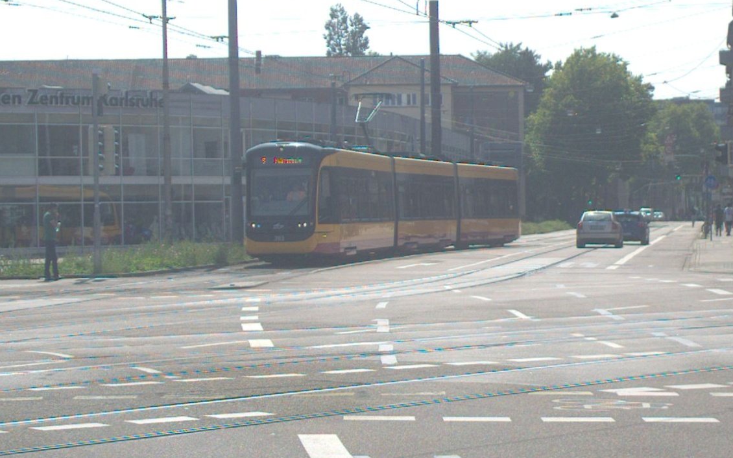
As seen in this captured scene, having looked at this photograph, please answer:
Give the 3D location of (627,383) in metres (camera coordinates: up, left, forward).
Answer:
(-1.25, -2.14, 18.13)

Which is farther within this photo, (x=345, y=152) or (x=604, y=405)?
(x=345, y=152)

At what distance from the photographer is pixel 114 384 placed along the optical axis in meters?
18.6

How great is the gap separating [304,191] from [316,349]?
3940 cm

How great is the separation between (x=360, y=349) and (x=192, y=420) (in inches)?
297

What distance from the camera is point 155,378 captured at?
762 inches

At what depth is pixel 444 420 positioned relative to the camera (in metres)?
15.4

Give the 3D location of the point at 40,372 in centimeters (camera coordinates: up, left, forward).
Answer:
(-129, 296, 2018)

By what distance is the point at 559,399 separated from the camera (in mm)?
16967

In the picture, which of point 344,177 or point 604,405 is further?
point 344,177

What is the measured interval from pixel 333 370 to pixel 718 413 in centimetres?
497

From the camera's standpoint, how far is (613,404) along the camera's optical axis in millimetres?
16423

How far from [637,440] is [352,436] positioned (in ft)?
5.98

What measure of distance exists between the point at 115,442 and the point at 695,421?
4110 millimetres

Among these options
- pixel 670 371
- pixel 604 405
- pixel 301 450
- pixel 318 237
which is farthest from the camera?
pixel 318 237

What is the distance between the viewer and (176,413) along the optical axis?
16.0 metres

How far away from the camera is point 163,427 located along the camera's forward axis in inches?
586

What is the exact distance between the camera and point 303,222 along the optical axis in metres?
60.6

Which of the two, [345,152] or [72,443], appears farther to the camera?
[345,152]

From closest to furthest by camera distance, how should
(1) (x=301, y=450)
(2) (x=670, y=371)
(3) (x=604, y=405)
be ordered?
(1) (x=301, y=450)
(3) (x=604, y=405)
(2) (x=670, y=371)

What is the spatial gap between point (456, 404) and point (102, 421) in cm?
271

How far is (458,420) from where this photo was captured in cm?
1542

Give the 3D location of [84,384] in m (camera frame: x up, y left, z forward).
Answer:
(-1.29, 2.36, 18.59)
